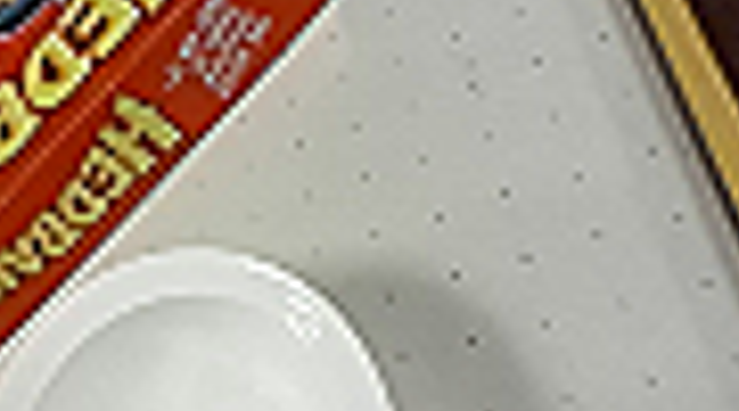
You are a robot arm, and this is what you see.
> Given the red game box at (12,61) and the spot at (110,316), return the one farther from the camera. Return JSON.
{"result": "red game box at (12,61)"}
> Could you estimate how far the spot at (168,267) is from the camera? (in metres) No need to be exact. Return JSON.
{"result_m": 0.23}
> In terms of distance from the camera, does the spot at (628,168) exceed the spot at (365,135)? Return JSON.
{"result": false}
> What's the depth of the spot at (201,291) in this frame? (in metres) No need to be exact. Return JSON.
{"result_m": 0.23}
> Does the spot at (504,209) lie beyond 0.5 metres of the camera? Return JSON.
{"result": false}
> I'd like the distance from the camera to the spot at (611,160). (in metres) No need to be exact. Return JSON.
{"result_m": 0.26}
